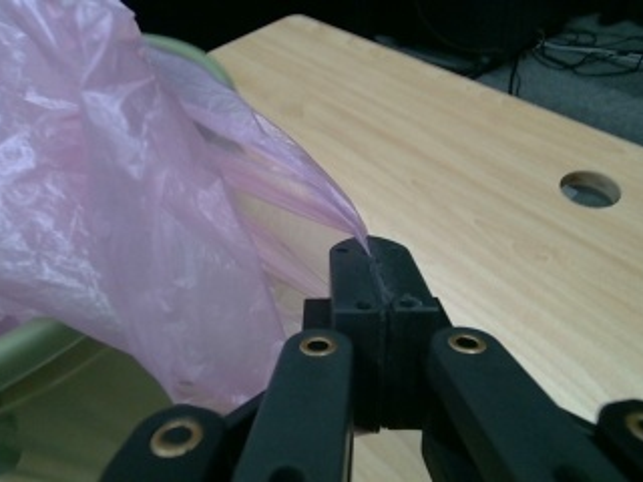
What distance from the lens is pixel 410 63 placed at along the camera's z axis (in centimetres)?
57.2

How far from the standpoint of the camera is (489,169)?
42.0cm

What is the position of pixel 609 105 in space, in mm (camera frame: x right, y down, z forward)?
(1019, -479, 1515)

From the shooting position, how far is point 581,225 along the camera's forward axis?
0.361 meters

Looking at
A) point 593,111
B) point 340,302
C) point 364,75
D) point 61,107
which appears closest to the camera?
point 340,302

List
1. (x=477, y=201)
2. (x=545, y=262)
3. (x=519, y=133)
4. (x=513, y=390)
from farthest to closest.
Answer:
(x=519, y=133), (x=477, y=201), (x=545, y=262), (x=513, y=390)

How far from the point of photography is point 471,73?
1717 mm

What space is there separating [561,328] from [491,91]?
315mm

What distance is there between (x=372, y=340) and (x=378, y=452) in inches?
8.66

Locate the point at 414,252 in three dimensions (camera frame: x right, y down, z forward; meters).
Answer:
(0.078, 0.009, 0.365)

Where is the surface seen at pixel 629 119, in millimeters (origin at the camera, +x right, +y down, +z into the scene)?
(1044, -411, 1449)

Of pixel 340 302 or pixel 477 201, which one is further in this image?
pixel 477 201

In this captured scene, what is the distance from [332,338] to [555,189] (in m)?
0.388

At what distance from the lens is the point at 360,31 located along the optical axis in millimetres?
1647

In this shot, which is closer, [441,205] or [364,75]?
[441,205]

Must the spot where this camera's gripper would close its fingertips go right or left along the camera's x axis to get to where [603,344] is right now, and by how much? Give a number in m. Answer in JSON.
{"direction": "right", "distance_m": 0.181}

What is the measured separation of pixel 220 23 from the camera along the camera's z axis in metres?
1.438

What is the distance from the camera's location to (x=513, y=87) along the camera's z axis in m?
1.651

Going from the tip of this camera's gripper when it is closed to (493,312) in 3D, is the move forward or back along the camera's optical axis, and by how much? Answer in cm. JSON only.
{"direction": "forward", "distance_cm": 20.7}

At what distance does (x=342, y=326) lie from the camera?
0.259 feet

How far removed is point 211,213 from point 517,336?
0.865 feet

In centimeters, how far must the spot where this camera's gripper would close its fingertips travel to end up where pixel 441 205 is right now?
30.2

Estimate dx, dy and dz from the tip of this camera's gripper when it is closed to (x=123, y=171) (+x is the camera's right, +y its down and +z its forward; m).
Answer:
(-0.063, -0.025, 0.003)

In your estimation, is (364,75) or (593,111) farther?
(593,111)

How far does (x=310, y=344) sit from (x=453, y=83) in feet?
1.734

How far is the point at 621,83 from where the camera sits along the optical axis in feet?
5.202

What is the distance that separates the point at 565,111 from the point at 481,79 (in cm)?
35.2
